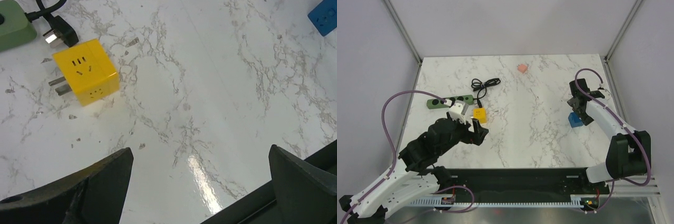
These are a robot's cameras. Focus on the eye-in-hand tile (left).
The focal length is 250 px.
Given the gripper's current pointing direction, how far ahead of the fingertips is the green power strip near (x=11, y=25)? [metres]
0.211

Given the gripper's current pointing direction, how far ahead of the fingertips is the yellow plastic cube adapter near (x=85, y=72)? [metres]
0.159

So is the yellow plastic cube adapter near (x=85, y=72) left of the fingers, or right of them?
left

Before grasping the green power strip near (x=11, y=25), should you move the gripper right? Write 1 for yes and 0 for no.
0

